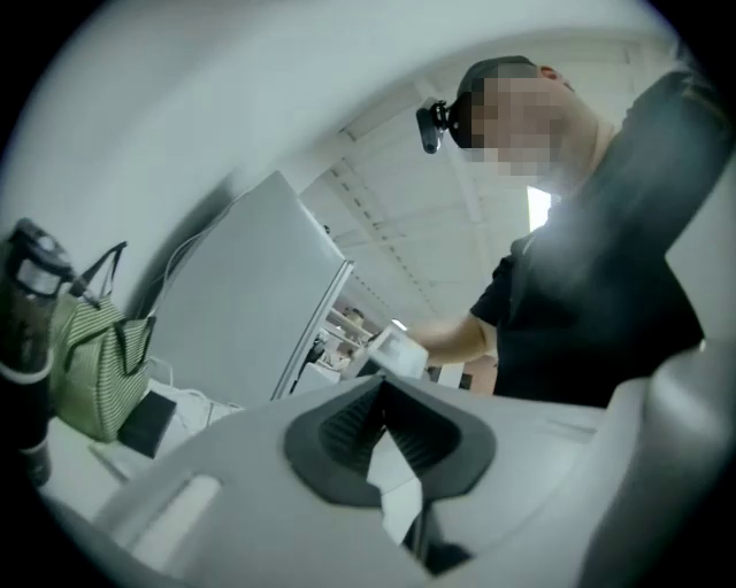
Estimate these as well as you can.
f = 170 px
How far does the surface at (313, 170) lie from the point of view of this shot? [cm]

roughly 113.0 cm

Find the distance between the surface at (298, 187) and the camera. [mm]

roughly 1063 mm

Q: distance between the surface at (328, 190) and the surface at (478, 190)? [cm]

roughly 161.9 cm

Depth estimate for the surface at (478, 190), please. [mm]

roughly 1337 mm

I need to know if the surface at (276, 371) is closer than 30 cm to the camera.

no

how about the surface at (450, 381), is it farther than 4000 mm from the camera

no

